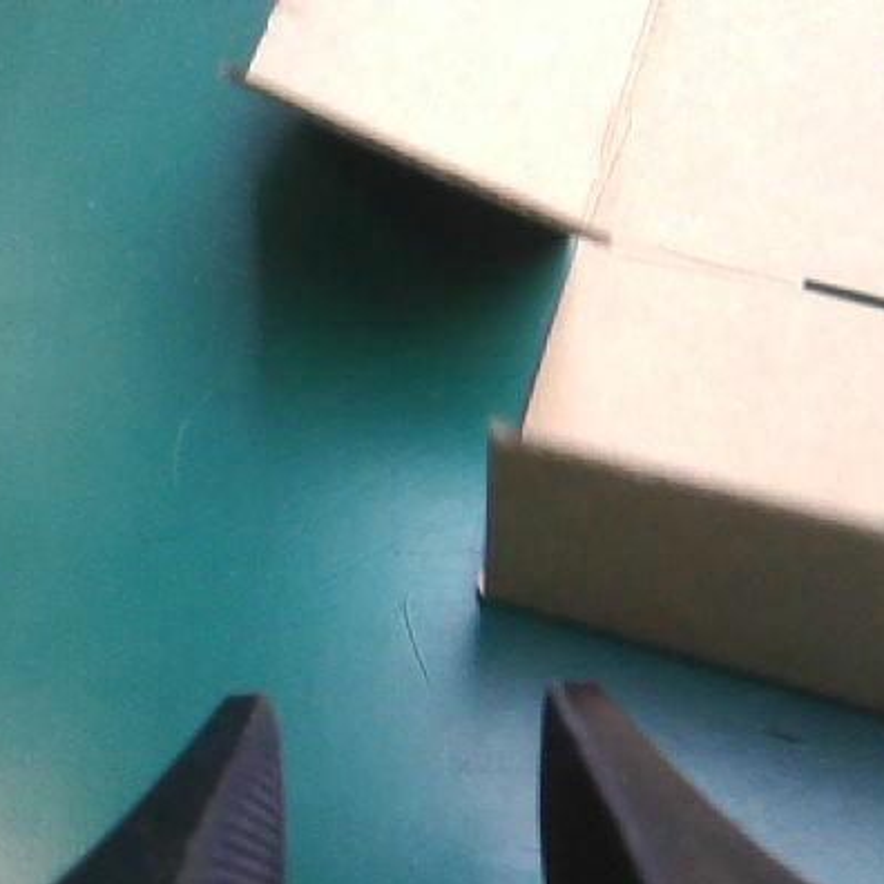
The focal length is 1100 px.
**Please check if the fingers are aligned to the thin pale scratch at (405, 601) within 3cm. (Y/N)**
N

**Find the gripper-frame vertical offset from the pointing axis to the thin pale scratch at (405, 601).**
down: 4.6cm

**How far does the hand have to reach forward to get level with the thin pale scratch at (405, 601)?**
13.1cm

